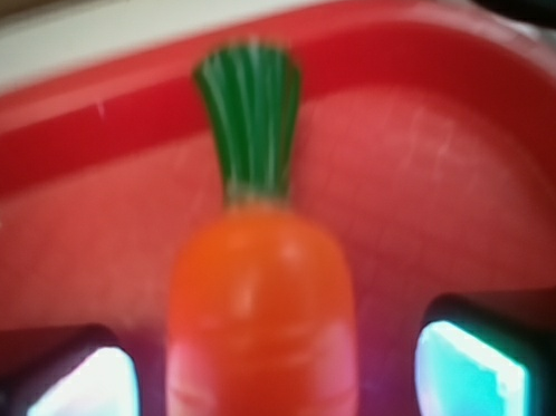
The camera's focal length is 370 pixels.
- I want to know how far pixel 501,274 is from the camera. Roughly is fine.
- Estimated at 10 centimetres.
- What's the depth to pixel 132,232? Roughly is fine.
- I'd estimate 9 centimetres.
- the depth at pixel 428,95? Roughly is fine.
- That's 11 centimetres.
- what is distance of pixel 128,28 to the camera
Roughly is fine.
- Roughly 11 centimetres from the viewpoint.
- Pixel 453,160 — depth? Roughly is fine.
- Roughly 10 centimetres from the viewpoint.
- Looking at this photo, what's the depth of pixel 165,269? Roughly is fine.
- That's 9 centimetres.
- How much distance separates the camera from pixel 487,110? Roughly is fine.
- The camera is 10 centimetres from pixel 487,110.
